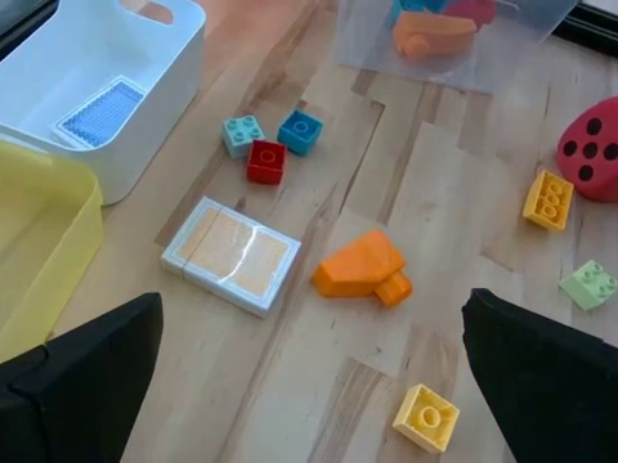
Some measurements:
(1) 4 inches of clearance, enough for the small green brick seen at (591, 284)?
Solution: Yes
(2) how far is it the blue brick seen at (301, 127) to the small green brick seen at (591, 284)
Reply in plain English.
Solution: They're about 11.5 inches apart.
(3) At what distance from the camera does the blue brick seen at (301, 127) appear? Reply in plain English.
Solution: The blue brick seen at (301, 127) sits about 15.9 inches away.
